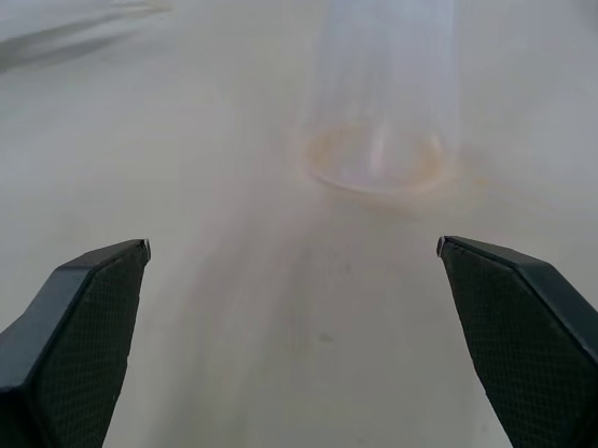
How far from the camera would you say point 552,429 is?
0.066m

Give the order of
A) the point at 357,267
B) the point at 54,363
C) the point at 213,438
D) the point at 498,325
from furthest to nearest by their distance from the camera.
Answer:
1. the point at 357,267
2. the point at 213,438
3. the point at 498,325
4. the point at 54,363

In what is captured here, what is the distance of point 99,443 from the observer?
0.227 ft

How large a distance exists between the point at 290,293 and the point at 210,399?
5.3 centimetres

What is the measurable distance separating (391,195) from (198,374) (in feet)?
0.446

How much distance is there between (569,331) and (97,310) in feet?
0.244

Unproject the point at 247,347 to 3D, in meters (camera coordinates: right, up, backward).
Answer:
(-0.019, -0.046, -0.156)

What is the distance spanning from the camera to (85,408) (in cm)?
6.4

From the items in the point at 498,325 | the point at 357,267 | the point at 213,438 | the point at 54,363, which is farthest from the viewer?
the point at 357,267

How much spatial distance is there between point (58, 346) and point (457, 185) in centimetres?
21.8

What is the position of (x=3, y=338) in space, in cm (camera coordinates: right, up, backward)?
(-4.3, -1.7, -5.8)

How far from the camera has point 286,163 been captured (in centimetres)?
25.3

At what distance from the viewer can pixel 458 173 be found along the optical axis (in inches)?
9.61

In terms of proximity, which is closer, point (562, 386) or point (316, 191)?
point (562, 386)

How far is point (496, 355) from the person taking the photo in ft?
0.264

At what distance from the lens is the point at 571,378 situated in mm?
63

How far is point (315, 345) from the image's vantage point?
15.6 centimetres

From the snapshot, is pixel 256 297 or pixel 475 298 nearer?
pixel 475 298

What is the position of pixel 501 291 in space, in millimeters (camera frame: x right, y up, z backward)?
(37, -12, -80)

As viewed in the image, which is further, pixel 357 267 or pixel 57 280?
pixel 357 267

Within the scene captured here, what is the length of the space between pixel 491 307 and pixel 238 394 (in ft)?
0.302

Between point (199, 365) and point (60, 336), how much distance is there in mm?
97

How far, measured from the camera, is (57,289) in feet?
0.222
